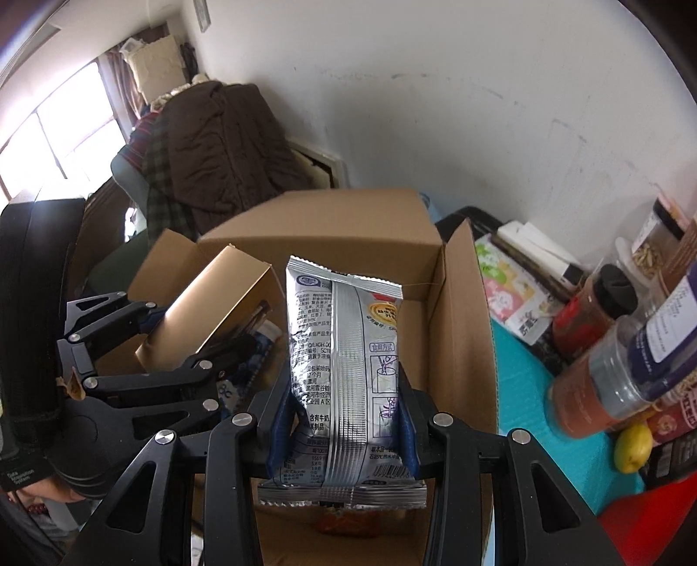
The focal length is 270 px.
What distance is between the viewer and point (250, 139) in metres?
0.60

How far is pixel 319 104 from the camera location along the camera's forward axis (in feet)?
2.01

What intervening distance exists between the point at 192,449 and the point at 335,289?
3.23 inches

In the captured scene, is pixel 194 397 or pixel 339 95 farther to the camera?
pixel 339 95

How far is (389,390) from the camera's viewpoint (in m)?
0.09

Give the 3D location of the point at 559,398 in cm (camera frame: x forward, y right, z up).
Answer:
(17.7, 20.2, -9.5)

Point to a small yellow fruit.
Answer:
(631,448)

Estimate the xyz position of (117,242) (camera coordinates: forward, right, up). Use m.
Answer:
(0.859, -1.006, 0.245)

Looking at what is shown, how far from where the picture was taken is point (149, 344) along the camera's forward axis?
0.13m

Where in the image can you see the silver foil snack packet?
[343, 370]

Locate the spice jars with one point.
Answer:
[610, 379]

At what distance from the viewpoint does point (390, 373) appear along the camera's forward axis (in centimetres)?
9.3

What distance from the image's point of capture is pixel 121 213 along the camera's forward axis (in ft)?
2.62

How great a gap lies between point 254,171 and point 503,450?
752mm

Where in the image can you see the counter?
[522, 383]

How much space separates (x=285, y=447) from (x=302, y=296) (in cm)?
6.0

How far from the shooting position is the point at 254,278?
0.511 ft

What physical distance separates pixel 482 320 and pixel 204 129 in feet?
2.29

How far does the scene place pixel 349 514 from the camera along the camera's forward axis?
0.15m

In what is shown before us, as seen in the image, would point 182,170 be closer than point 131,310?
No

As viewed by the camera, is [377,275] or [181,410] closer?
[181,410]
